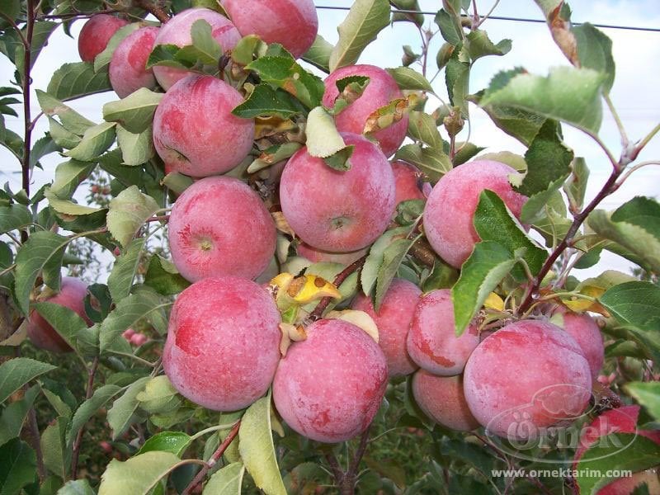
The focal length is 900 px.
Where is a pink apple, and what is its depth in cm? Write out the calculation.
Location: (220, 230)
Opposite edges: (169, 219), (275, 242)
Apparent size = sqrt((275 - 169)^2 + (242 - 219)^2) = 108 px
Real size: about 8.0 cm
Depth = focal length * real size / apparent size = 900 * 8.0 / 108 = 66.7 cm
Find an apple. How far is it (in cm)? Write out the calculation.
Location: (222, 342)
Opposite edges: (212, 408), (232, 276)
Apparent size = sqrt((232 - 212)^2 + (408 - 276)^2) = 134 px
Real size: about 9.2 cm
Depth = focal length * real size / apparent size = 900 * 9.2 / 134 = 61.8 cm
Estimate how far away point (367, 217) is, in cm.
65.1
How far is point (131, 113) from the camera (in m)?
0.686
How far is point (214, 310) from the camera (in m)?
0.616
